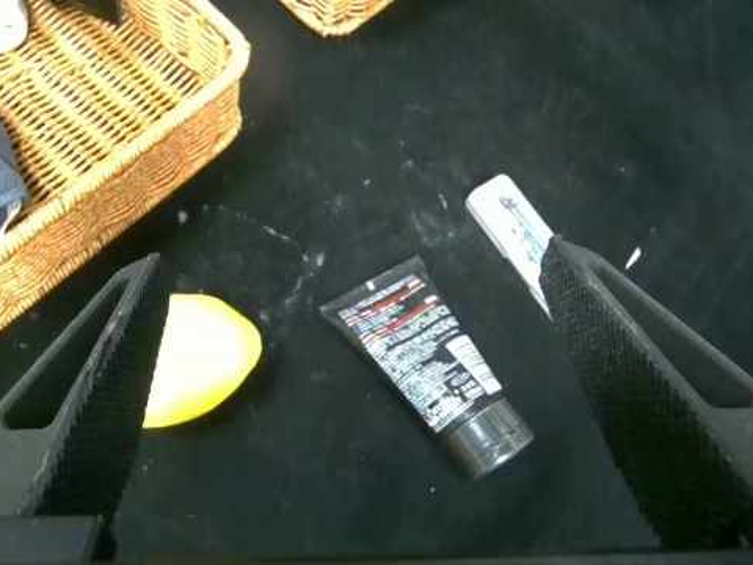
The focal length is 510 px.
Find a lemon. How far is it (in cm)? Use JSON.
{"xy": [198, 361], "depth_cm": 24.3}
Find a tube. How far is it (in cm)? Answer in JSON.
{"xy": [427, 361], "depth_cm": 28.5}
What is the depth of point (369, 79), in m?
0.379
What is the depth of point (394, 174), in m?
0.356
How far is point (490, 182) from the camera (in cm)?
35.9
